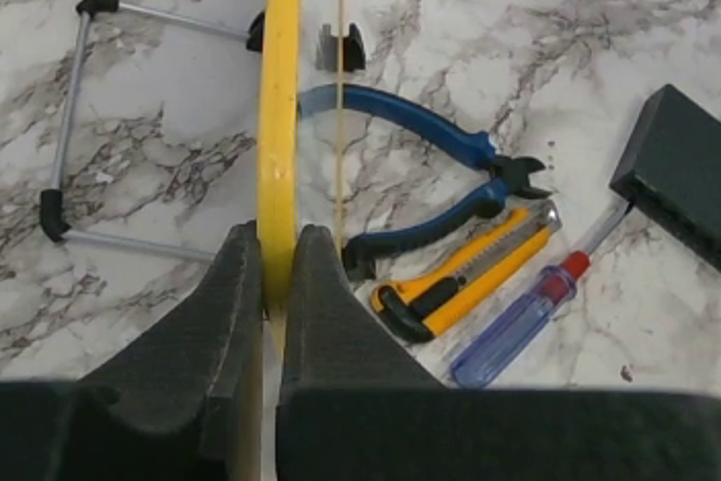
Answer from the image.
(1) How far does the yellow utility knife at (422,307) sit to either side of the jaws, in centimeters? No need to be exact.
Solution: 6 centimeters right
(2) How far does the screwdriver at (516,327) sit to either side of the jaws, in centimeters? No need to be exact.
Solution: 11 centimeters right
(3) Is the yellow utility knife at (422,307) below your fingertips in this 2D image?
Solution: Yes
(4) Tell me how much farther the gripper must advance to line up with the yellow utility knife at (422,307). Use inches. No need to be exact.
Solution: Approx. 5 inches
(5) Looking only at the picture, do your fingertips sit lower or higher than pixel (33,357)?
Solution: Higher
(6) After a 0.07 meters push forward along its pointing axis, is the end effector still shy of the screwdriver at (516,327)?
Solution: Yes
